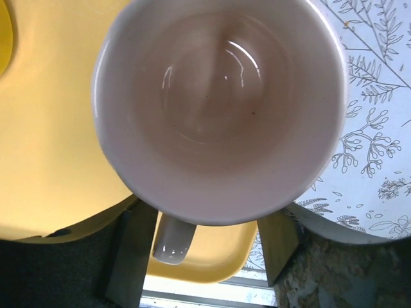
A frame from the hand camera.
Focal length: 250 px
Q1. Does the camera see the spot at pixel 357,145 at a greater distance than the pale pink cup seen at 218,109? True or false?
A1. true

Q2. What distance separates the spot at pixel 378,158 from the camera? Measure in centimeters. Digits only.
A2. 19.2

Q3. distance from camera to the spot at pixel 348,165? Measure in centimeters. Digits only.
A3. 19.3

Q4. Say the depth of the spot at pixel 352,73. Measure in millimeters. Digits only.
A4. 170

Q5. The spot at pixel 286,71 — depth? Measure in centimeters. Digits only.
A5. 11.2

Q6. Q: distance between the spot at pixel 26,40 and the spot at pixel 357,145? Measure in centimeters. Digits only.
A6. 23.6

